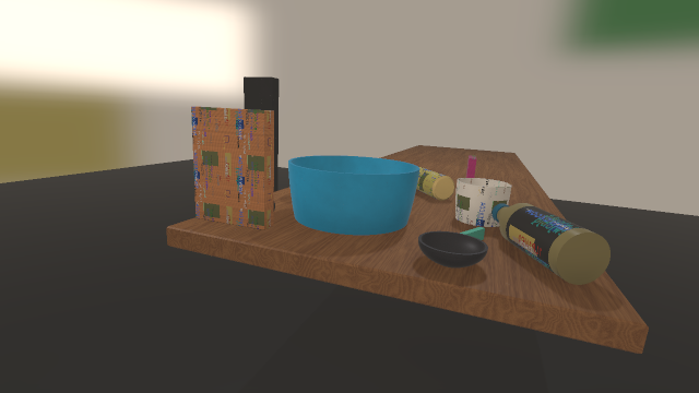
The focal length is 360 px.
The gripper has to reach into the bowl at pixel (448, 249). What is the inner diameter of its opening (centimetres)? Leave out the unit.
7.4
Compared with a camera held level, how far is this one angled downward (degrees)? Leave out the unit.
13
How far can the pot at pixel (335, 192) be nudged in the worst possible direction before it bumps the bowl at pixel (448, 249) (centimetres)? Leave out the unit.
7.4
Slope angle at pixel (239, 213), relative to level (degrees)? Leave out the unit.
90
